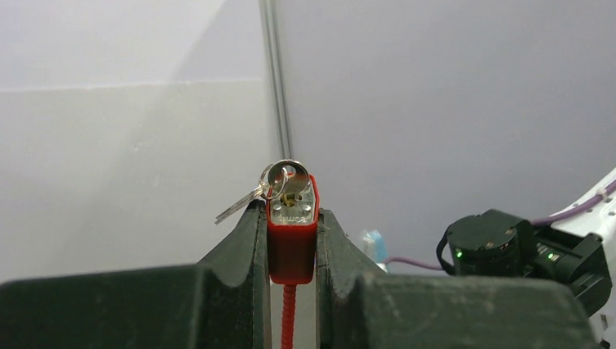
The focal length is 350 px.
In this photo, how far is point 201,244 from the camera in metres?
0.840

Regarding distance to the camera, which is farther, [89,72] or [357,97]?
[357,97]

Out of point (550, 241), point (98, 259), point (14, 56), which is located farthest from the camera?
point (98, 259)

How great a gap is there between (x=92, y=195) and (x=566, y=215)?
711 mm

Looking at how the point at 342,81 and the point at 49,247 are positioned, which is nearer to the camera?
the point at 49,247

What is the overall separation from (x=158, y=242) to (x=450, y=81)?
719 millimetres

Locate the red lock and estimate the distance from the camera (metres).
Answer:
(291, 237), 0.120 metres

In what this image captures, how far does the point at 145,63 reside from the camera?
0.700 metres

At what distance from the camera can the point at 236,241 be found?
0.100 m

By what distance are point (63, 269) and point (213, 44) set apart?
56.5 cm

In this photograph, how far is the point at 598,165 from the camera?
0.666 meters

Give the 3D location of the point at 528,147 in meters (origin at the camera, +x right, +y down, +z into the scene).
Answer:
(0.451, -0.056, 0.722)

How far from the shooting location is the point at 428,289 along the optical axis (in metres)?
0.034

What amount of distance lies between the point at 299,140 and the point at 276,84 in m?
0.173

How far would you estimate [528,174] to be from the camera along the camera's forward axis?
73.4 cm

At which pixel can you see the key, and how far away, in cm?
[284, 181], 12.7 cm

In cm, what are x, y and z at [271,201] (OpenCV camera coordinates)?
(-1.3, 0.9, 12.6)

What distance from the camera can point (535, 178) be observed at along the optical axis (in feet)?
2.392

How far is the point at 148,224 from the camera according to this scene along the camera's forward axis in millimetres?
724
